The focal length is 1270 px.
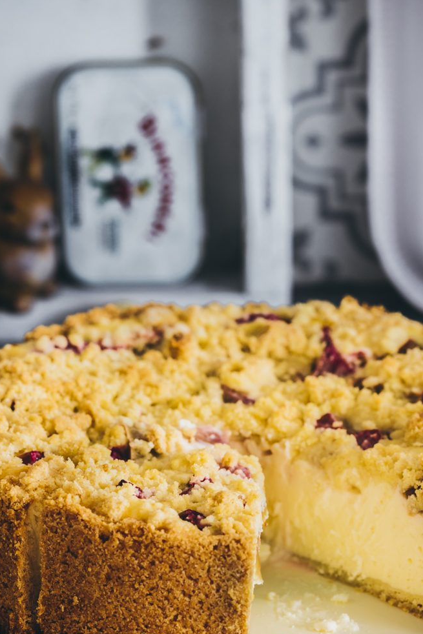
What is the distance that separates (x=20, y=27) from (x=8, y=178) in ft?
1.38

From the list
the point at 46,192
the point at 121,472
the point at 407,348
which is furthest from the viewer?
the point at 46,192

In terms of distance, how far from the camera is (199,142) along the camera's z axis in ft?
11.1

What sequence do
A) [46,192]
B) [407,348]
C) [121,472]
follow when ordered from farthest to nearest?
1. [46,192]
2. [407,348]
3. [121,472]

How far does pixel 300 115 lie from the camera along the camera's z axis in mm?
3546

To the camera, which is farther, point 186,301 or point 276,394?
point 186,301

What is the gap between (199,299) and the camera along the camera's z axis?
11.1ft

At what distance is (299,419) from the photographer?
6.77 feet

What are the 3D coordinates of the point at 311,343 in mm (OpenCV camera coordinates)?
(181, 49, 2299)

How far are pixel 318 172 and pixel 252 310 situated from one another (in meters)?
1.22

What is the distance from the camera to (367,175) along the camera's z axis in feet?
11.6

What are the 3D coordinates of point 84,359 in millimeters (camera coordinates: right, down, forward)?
(-221, 76, 2233)

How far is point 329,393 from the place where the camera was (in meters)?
2.13

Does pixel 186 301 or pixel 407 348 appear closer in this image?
pixel 407 348

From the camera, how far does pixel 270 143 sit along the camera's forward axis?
10.8 ft

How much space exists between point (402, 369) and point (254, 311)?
15.3 inches

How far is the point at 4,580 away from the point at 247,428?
0.48 meters

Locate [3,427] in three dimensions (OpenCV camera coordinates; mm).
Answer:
(-321, 171, 1963)

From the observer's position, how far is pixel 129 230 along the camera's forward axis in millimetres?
3455

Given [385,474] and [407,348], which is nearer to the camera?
[385,474]

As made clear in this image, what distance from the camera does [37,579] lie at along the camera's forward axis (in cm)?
179

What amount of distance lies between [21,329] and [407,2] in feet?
4.36

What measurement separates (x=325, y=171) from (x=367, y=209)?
160 millimetres
